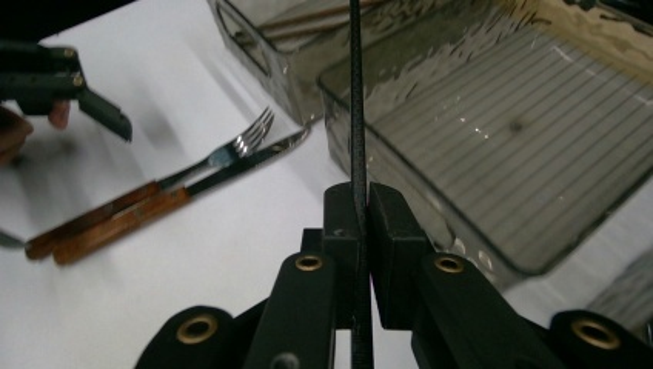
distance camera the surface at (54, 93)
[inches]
8.7 inches.
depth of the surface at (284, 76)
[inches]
9.2 inches.
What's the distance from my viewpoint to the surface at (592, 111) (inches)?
10.3 inches.
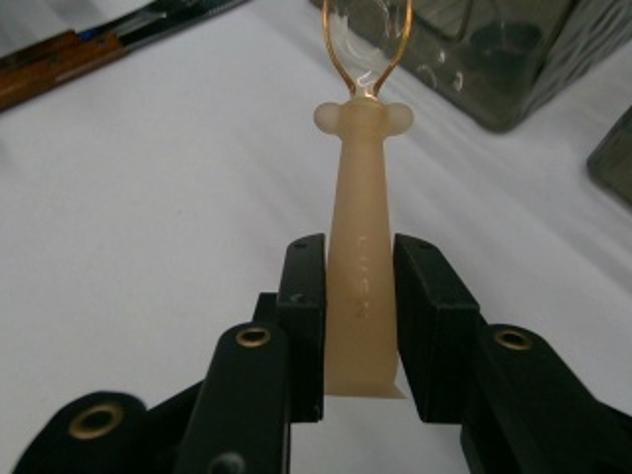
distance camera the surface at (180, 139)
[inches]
8.3 inches.
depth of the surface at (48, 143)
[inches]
8.5 inches.
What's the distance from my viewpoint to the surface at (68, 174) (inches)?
8.1 inches.
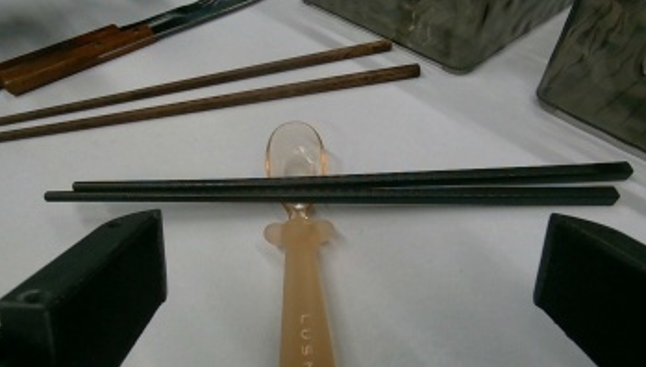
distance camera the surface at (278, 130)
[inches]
7.9 inches.
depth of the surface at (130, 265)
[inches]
2.9 inches.
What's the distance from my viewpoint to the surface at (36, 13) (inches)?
12.8 inches.
